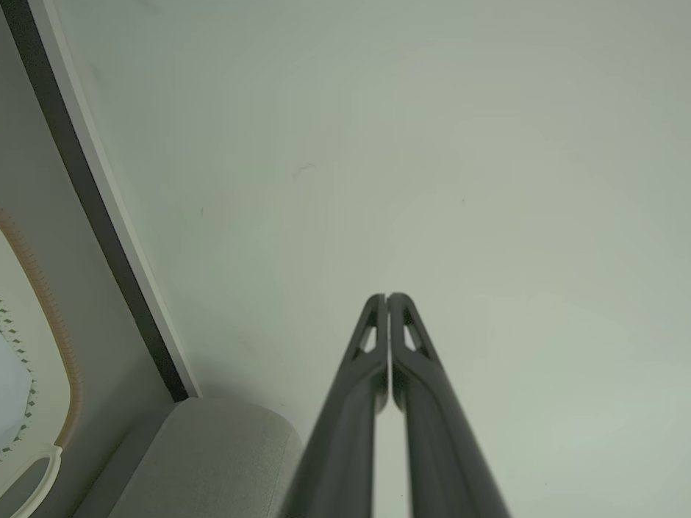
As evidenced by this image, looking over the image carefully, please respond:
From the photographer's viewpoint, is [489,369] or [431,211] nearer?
[431,211]

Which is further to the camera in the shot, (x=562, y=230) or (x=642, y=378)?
(x=642, y=378)

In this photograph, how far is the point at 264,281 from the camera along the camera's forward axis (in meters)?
0.671

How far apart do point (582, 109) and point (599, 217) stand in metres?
0.174

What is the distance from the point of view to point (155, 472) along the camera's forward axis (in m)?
0.576

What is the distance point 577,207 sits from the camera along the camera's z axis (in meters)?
0.532

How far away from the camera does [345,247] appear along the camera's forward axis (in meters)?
0.616

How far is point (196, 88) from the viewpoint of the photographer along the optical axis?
51.8 cm

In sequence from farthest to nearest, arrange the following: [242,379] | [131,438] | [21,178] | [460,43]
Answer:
[242,379]
[131,438]
[21,178]
[460,43]

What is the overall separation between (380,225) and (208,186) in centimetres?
27.7

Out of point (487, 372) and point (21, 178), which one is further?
point (487, 372)

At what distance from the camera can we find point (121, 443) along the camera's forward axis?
0.694 m

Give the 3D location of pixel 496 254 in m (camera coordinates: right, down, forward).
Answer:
(0.257, -0.008, 0.590)

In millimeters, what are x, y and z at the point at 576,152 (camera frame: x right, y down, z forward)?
(334, -155, 493)

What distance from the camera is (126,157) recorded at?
582 millimetres

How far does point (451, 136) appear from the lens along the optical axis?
506 mm

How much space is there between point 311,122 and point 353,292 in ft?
0.974

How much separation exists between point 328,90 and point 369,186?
145 millimetres

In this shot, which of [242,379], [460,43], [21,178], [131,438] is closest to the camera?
[460,43]

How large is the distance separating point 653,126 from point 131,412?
102.2cm

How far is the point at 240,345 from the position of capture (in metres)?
0.764

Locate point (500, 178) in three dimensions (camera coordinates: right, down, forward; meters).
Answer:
(0.233, -0.121, 0.527)

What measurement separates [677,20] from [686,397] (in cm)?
73.5
